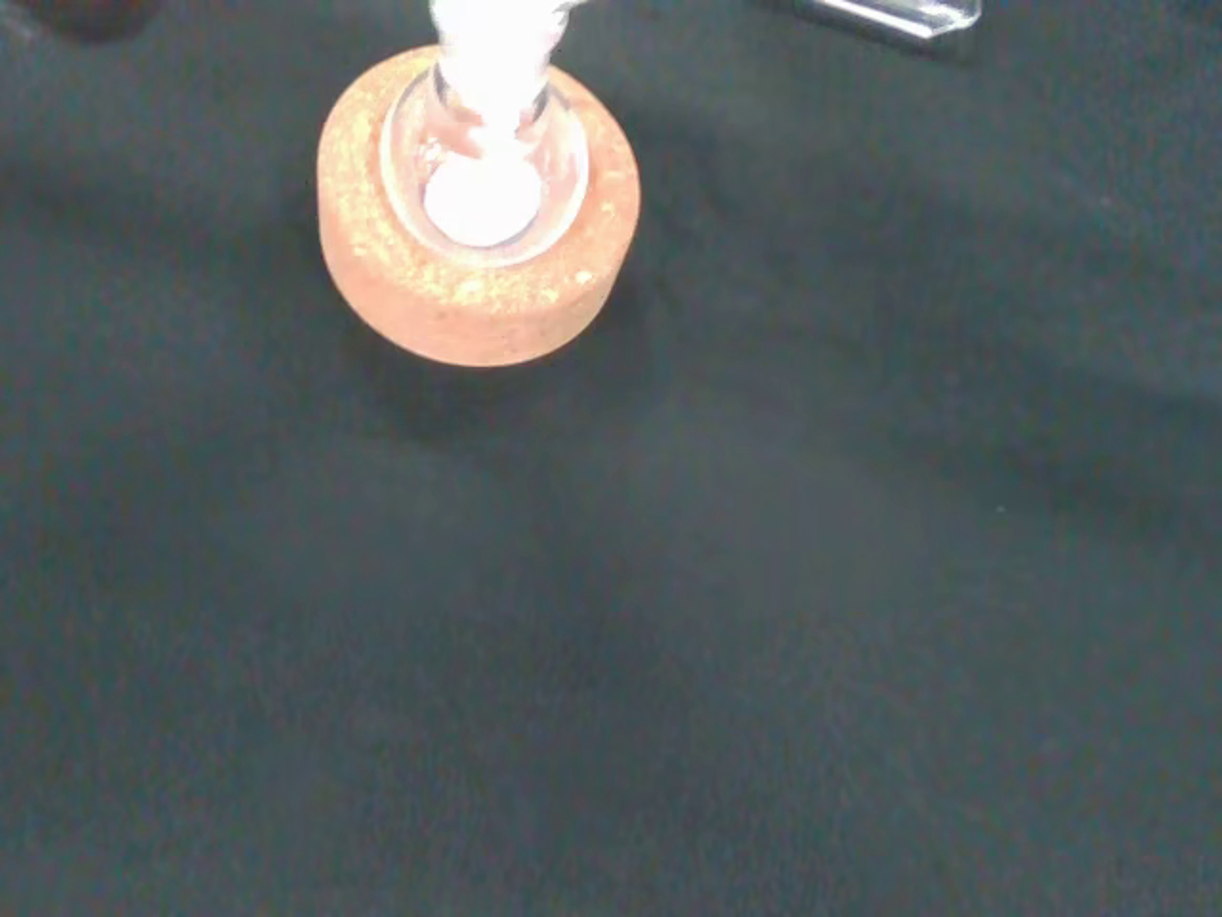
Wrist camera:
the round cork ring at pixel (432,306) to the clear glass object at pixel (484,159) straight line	1.4 in
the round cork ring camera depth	10.9 in
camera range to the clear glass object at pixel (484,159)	10.6 in
